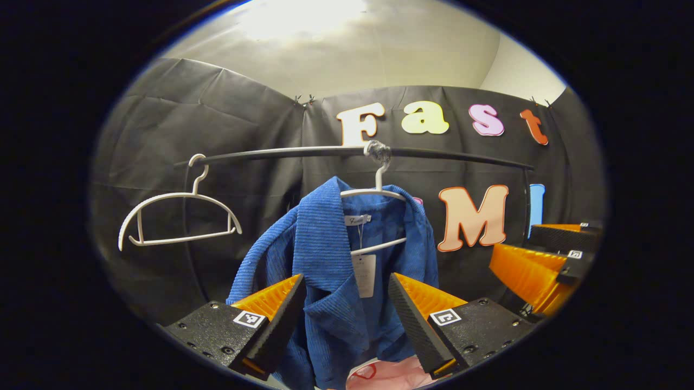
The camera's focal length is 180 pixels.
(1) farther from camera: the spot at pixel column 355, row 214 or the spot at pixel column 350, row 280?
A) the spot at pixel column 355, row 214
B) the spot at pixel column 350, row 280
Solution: A
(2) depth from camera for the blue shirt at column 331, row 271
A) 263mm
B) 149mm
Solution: B
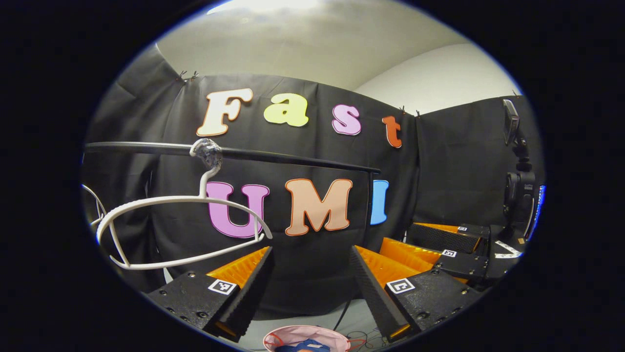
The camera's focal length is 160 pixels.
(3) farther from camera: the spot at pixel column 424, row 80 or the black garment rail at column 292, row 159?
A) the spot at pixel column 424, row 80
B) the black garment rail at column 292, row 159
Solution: A
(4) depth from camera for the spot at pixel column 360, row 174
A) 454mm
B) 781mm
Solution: B
